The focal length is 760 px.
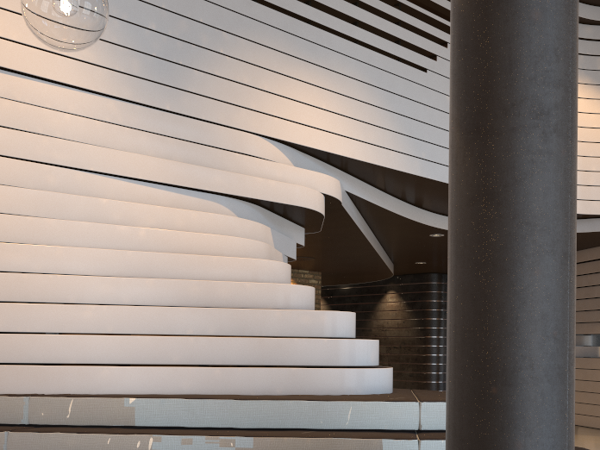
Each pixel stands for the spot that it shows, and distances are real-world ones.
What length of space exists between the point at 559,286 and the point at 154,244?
3.40 meters

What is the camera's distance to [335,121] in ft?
22.4

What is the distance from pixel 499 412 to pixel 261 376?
252cm

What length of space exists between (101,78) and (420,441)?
3199 millimetres

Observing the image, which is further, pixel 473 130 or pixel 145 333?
pixel 145 333

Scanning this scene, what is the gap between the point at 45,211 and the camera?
189 inches

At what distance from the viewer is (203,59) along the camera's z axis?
232 inches

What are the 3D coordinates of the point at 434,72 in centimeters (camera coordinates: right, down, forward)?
(134, -150, 789)

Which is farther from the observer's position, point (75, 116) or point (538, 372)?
point (75, 116)

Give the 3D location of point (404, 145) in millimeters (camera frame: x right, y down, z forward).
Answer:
(1002, -749, 7462)

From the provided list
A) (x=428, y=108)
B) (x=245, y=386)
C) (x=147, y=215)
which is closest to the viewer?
(x=245, y=386)

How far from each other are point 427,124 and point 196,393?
4.32m

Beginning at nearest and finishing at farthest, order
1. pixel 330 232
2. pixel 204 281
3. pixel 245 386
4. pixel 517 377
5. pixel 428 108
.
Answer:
1. pixel 517 377
2. pixel 245 386
3. pixel 204 281
4. pixel 428 108
5. pixel 330 232

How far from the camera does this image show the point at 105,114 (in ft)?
17.4

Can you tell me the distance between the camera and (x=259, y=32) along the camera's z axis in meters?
6.32

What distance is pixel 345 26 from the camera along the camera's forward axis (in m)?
7.04

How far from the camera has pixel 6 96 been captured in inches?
191

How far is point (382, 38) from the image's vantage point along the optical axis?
7.38 meters

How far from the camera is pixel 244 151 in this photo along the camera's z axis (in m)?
6.08

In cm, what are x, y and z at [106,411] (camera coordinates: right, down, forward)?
(-108, 103, 412)

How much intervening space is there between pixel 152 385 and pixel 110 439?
48 centimetres

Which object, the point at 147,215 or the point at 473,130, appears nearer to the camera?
the point at 473,130

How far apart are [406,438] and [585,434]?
7.66 metres
